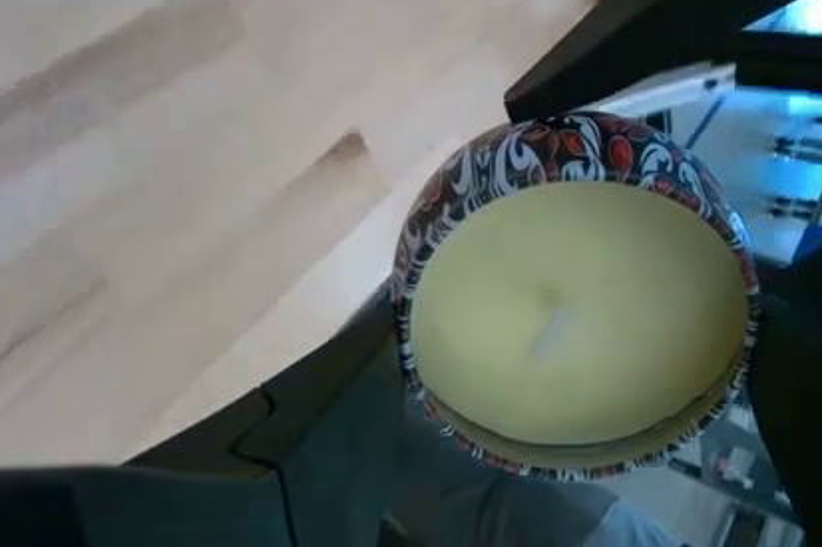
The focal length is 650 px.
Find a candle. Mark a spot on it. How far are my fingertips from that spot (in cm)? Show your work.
Where the fingertips would meet: at (568, 323), depth ≈ 11.0 cm
Candle: at (576, 315), depth ≈ 10.7 cm
Forward = object depth − fingertip depth = 10.7 − 11.0 = -0.3 cm
Right of the fingertips ≈ 0.1 cm
Down from the fingertips ≈ -0.2 cm
Straight-line distance = √(forward² + right² + down²) = √((-0.3)² + 0.1² + (-0.2)²) = 0.4 cm
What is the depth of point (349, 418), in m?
0.076
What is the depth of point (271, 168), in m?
0.293
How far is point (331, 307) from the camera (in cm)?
34.0
